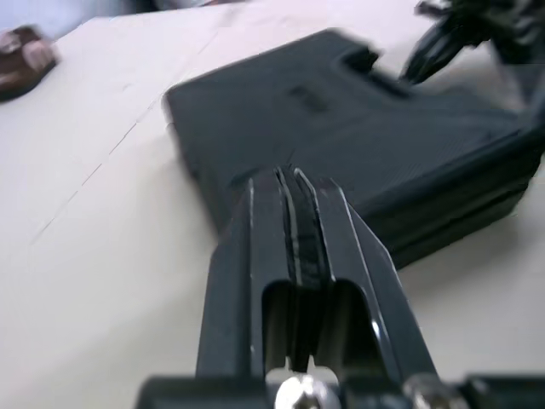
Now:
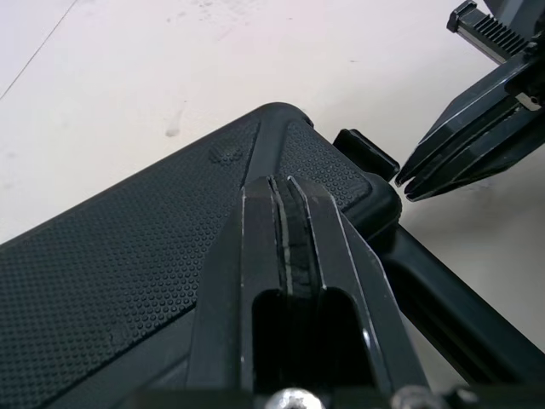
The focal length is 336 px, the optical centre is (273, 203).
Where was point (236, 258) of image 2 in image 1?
on the gripper
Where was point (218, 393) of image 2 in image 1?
on the gripper
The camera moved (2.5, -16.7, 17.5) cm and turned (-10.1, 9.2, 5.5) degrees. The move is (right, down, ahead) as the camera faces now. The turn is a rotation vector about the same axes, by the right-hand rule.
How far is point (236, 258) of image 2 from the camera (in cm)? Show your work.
Match in image 1: it moves with the camera, so can't triangulate
Depth by eye ≈ 6.1 cm
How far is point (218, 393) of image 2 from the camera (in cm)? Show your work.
Match in image 1: it moves with the camera, so can't triangulate
Depth by eye ≈ 5.1 cm
